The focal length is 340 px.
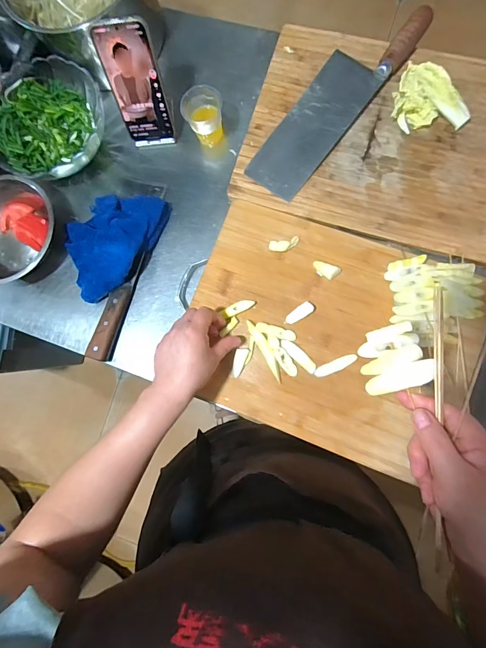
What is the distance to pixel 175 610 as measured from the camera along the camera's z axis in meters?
0.182

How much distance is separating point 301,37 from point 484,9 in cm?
165.1

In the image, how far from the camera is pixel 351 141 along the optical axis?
0.523 m

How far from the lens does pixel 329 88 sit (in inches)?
20.41

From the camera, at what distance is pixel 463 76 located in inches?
19.76

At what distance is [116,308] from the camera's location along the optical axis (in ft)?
1.714

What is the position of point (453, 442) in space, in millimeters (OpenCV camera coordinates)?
(179, 101, 293)

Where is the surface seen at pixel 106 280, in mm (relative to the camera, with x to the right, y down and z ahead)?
(-205, -65, 518)

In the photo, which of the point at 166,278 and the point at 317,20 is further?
the point at 317,20

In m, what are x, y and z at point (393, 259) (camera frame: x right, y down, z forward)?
(0.209, -0.090, 0.476)

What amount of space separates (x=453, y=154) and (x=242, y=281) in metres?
0.360

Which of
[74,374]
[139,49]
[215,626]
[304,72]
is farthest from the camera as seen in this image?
[74,374]

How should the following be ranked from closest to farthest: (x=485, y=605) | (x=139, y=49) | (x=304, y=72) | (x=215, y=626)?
1. (x=215, y=626)
2. (x=485, y=605)
3. (x=139, y=49)
4. (x=304, y=72)

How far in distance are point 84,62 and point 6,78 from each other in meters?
0.126

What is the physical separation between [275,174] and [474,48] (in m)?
1.835

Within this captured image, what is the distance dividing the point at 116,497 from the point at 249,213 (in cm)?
40.3

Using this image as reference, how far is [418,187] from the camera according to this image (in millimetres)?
499

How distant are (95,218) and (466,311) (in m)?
0.552

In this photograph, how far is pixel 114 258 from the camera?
51.4 cm

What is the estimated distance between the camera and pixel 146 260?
548 millimetres

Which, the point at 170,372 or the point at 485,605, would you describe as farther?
the point at 170,372

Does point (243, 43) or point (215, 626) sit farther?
point (243, 43)

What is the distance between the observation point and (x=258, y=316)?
0.495 meters
